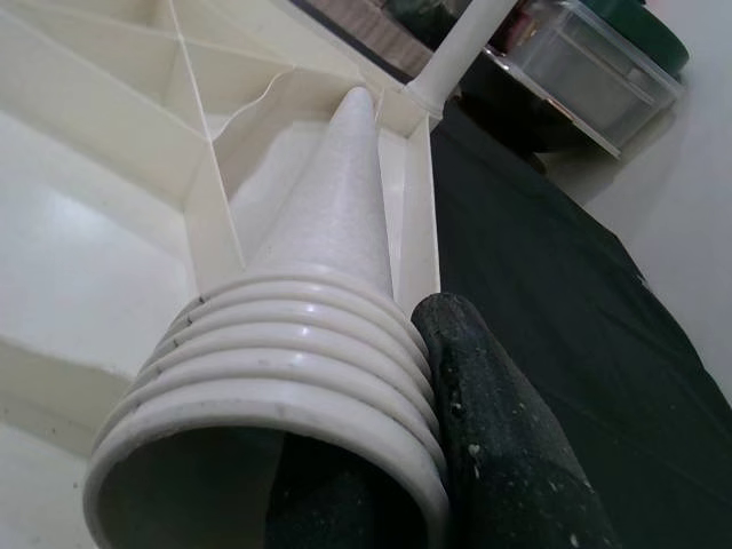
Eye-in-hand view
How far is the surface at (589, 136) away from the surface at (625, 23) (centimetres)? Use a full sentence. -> A straight line from the surface at (589, 136) to the surface at (625, 23) would be 22.5 centimetres long.
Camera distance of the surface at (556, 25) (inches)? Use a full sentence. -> The surface at (556, 25) is at a depth of 35.4 inches.
